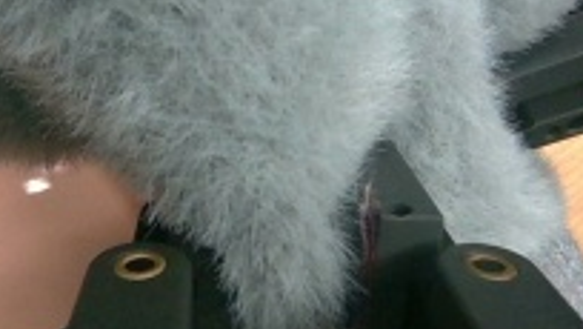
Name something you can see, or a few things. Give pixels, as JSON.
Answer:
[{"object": "fuzzy hat", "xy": [158, 21]}]

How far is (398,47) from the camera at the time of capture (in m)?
0.088

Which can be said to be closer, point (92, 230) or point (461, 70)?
point (461, 70)

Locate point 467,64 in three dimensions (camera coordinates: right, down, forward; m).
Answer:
(0.025, -0.014, 0.092)

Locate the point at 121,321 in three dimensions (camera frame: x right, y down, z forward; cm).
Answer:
(-1.7, 1.6, 6.1)

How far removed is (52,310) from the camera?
253mm

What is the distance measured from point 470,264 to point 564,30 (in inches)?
2.08

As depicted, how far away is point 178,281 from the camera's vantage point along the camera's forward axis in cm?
6.8

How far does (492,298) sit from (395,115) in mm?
34

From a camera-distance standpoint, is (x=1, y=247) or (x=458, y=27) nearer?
(x=458, y=27)

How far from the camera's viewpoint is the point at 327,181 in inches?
3.34

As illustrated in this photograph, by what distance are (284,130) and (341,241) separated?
0.017 metres

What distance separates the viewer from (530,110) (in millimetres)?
112

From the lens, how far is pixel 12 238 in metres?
0.259

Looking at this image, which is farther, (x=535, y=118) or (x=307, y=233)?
(x=535, y=118)

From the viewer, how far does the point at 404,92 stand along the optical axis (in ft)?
0.301

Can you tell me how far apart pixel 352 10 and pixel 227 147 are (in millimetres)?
32

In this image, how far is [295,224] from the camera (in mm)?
83
